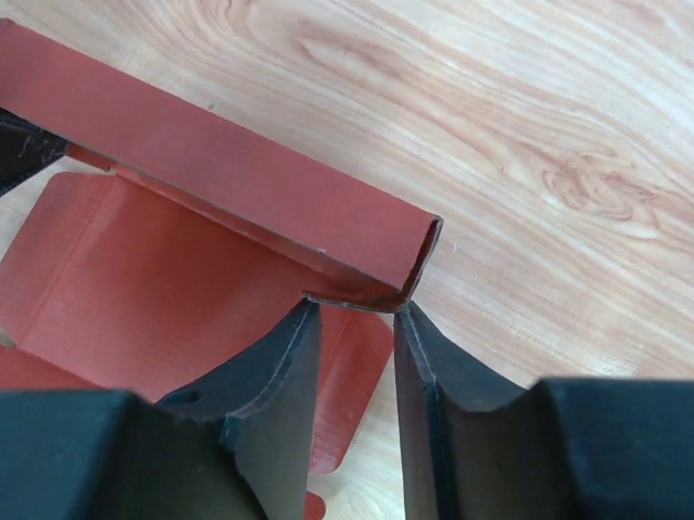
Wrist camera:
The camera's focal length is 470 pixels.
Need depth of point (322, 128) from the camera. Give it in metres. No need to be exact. 0.20 m.
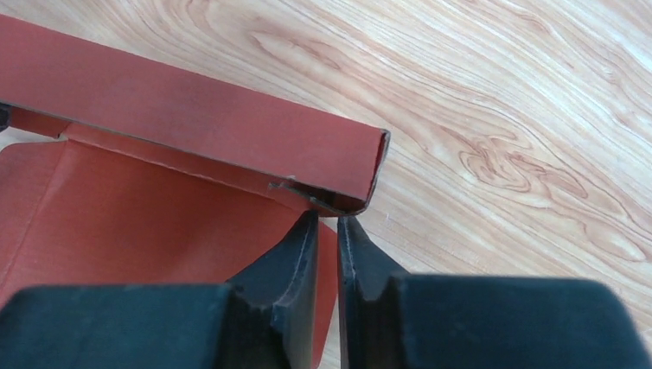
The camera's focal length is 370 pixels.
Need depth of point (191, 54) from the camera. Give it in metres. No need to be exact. 0.18 m.
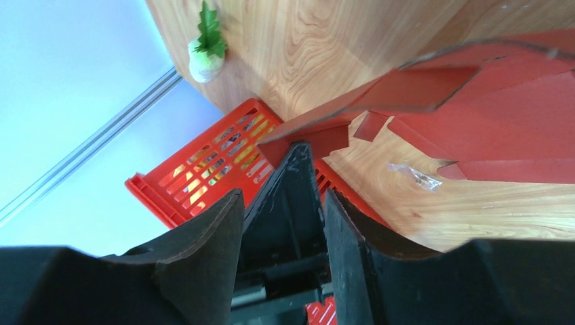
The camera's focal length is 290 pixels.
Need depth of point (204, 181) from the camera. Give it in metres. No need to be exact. 0.44 m.
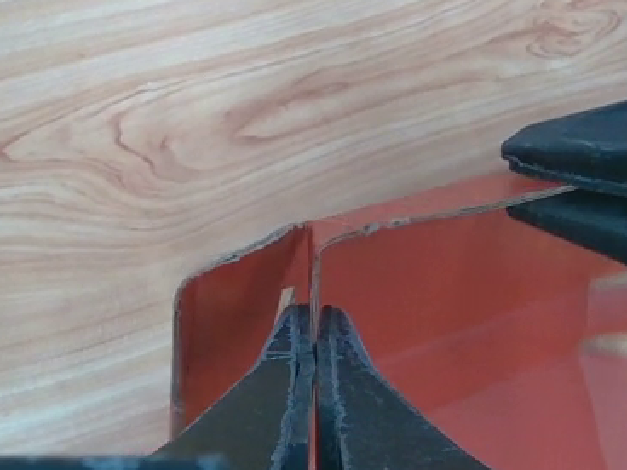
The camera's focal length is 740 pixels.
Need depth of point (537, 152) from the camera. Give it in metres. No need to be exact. 0.15 m.
